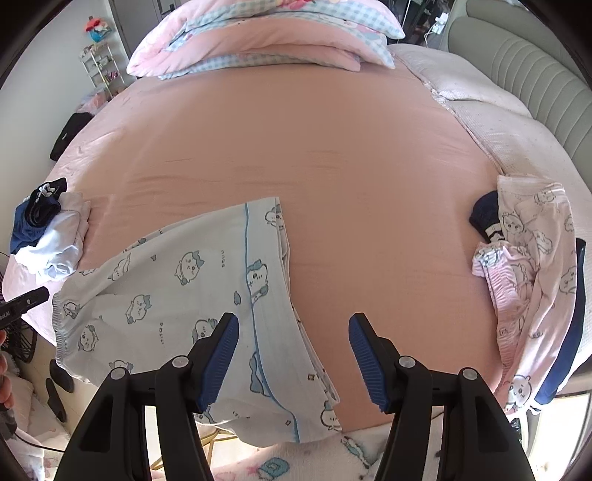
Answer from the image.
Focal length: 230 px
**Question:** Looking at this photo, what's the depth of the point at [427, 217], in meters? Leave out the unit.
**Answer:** 0.246

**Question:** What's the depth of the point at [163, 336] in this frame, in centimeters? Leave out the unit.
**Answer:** 19.2

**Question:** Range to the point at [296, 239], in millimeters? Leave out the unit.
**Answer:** 244

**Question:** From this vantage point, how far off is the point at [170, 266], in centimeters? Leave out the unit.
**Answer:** 22.5

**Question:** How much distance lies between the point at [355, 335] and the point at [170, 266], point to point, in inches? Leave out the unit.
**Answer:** 8.2

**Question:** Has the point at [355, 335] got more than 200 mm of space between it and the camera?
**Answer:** Nope

